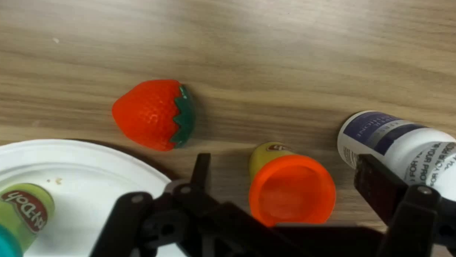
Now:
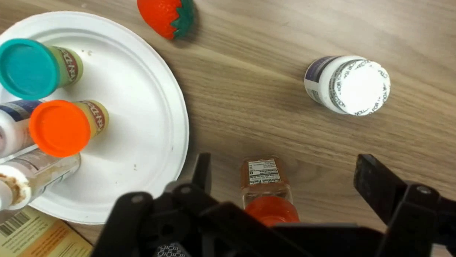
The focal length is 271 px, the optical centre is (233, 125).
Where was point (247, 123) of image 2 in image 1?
hidden
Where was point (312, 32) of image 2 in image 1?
[349, 92]
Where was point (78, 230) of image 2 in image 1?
out of view
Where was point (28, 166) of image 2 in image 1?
out of view
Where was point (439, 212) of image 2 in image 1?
on the gripper
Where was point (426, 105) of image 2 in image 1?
out of view
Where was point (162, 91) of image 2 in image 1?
hidden
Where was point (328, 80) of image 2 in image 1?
hidden
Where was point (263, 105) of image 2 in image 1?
hidden
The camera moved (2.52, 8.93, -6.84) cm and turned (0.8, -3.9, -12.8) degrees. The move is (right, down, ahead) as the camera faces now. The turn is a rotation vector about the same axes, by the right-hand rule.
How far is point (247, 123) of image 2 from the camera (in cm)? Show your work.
Match in image 1: hidden, so can't triangulate
Depth by eye: about 28.8 cm
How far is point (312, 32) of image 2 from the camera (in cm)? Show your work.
Match in image 1: (349, 92)
Lens distortion: small
Without the rotation = (349, 92) rotated by (-0.8, 3.9, 12.8) degrees = (375, 124)
Parallax in y = 124 - 32 = 92 px
Pixels from centre = 124 - 125 = -1 px
Depth = (focal length * move down - pixels from centre * move ahead) / parallax = (271 * 8.93 - (-1) * (-6.84)) / 92 = (2420.03 - 6.84) / 92 = 2413.19 / 92 = 26.2 cm
